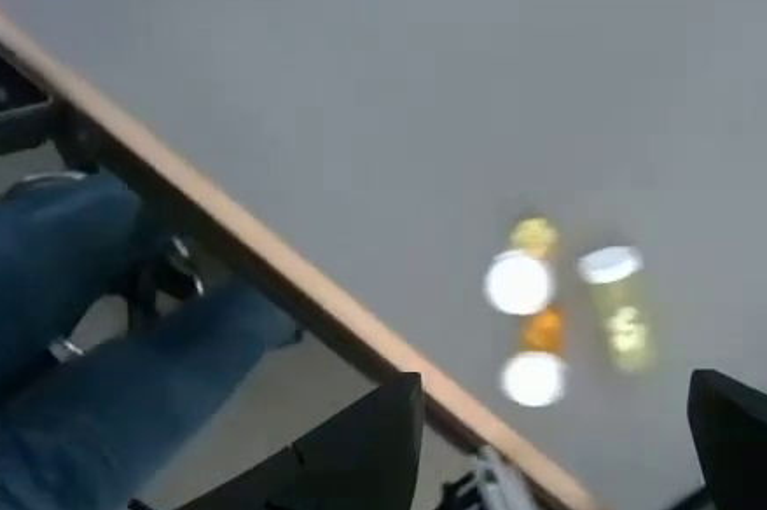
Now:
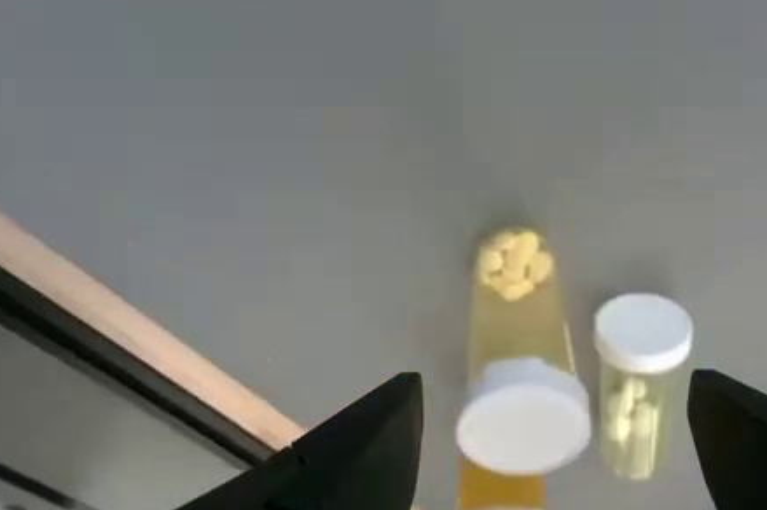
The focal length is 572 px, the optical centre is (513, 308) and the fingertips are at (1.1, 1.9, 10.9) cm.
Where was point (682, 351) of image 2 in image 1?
[633, 267]
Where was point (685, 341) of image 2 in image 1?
[629, 261]
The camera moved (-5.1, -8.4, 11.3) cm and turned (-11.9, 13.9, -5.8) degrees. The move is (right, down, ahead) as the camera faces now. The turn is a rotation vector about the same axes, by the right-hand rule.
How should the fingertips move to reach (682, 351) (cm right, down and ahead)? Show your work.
Match in image 1: (633, 267)
Lens distortion: small
Without the rotation = (633, 267) rotated by (11.9, -13.9, 5.8) degrees = (504, 152)
Parallax in y = 152 − 351 = -199 px
Pixels from centre = 152 − 308 = -156 px
Depth = (focal length × move down − pixels from centre × move ahead) ÷ parallax = (572 × (-8.4) − (-156) × 11.3) ÷ (-199) = (-4804.8 − (-1762.8)) ÷ (-199) = -3042 ÷ (-199) = 15.3 cm
Right of the camera = (x − centre x) × depth ÷ focal length = (682 − 513) × 15.3 ÷ 572 = 4.5 cm
Down from the camera = (y − centre y) × depth ÷ focal length = (351 − 308) × 15.3 ÷ 572 = 1.2 cm
Offset = (right, down, depth) − fingertips = (4.5, 1.2, 15.3) − (1.1, 1.9, 10.9) = (3.4, -0.7, 4.4) cm
Between the fingers? no
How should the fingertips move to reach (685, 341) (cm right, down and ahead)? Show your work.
Match in image 1: (629, 261)
Lens distortion: small
Without the rotation = (629, 261) rotated by (11.9, -13.9, 5.8) degrees = (500, 145)
Parallax in y = 145 − 341 = -196 px
Pixels from centre = 145 − 308 = -163 px
Depth = (focal length × move down − pixels from centre × move ahead) ÷ parallax = (572 × (-8.4) − (-163) × 11.3) ÷ (-196) = (-4804.8 − (-1841.9)) ÷ (-196) = -2962.9 ÷ (-196) = 15.1 cm
Right of the camera = (x − centre x) × depth ÷ focal length = (685 − 513) × 15.1 ÷ 572 = 4.5 cm
Down from the camera = (y − centre y) × depth ÷ focal length = (341 − 308) × 15.1 ÷ 572 = 0.9 cm
Offset = (right, down, depth) − fingertips = (4.5, 0.9, 15.1) − (1.1, 1.9, 10.9) = (3.4, -1.0, 4.2) cm
Between the fingers? no
